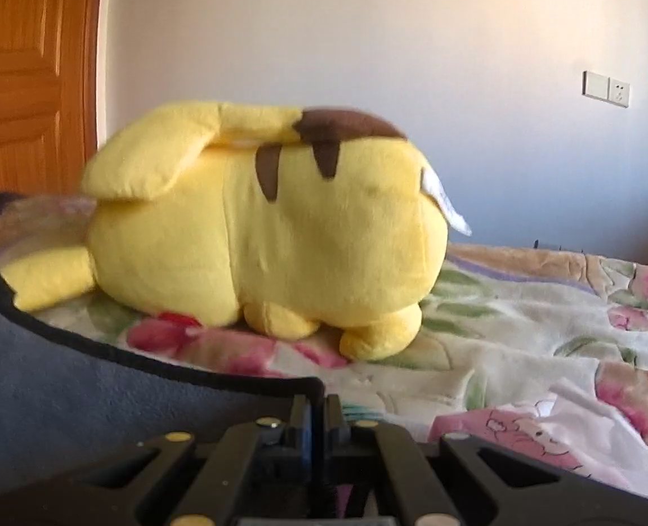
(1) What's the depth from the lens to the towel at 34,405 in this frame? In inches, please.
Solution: 6.0 inches
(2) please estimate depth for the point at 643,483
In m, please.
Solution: 0.113 meters
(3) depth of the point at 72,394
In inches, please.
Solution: 6.1 inches
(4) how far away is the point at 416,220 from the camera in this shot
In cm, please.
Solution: 32.8 centimeters
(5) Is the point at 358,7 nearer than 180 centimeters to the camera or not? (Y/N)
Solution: Y
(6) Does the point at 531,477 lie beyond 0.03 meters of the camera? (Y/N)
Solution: Y
